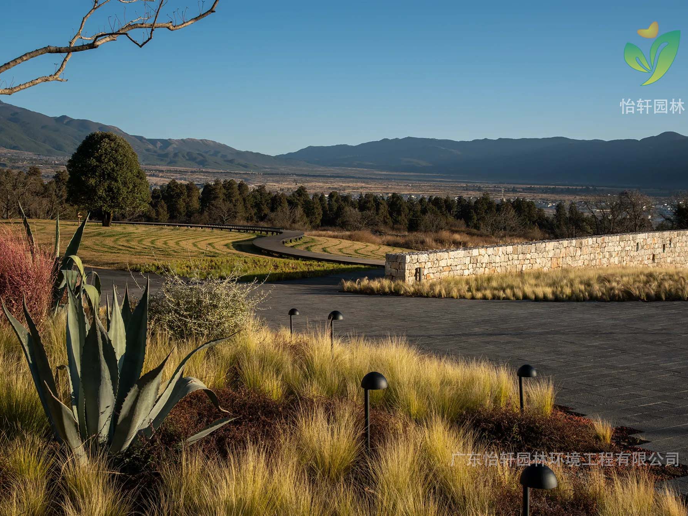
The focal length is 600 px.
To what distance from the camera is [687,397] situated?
235 inches

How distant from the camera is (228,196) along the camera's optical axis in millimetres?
51826

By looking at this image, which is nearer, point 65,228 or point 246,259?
point 246,259

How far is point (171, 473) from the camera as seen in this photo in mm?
3592

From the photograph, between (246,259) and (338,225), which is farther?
(338,225)

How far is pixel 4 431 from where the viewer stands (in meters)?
4.32

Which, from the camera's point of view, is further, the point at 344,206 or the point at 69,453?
the point at 344,206

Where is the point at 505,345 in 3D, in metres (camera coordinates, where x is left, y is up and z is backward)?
(-2.38, -1.30, -8.81)

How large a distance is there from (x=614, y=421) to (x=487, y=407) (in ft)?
3.64

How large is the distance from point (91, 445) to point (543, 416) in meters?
3.48

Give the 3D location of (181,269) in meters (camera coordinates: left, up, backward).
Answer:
(5.45, -0.38, -20.20)

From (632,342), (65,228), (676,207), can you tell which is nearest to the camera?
(632,342)

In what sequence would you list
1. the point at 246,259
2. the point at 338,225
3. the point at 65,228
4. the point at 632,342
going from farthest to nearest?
the point at 338,225 → the point at 65,228 → the point at 246,259 → the point at 632,342

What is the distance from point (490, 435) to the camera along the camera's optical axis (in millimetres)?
4835

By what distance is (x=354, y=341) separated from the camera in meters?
7.73

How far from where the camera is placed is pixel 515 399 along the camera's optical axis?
18.6ft

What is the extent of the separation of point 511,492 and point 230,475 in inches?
68.0

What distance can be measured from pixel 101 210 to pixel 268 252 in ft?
39.9

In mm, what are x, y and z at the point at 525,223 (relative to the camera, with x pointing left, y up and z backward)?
(-16281, 3066, -53536)

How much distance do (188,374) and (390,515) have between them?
2921 mm

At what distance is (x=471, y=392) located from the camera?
5593 mm

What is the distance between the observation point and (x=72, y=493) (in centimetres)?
350

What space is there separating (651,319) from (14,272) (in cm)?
1050
